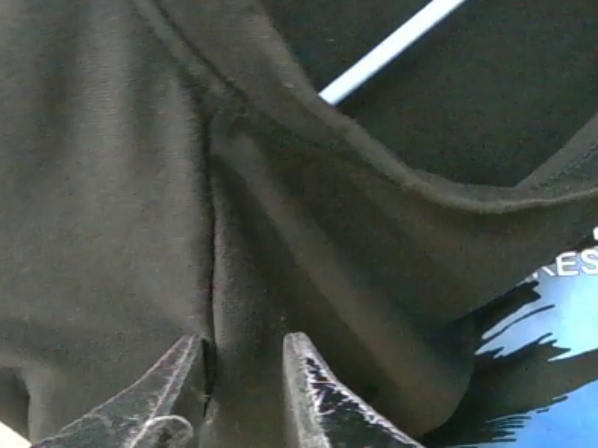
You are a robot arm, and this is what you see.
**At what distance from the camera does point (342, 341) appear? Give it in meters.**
About 0.175 meters

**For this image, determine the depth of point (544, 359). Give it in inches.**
About 11.2 inches

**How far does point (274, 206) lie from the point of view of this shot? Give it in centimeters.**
About 13.3 centimeters

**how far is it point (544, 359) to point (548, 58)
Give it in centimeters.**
About 17.5 centimeters

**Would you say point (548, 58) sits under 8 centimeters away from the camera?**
No

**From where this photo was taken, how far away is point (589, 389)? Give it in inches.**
About 10.6 inches

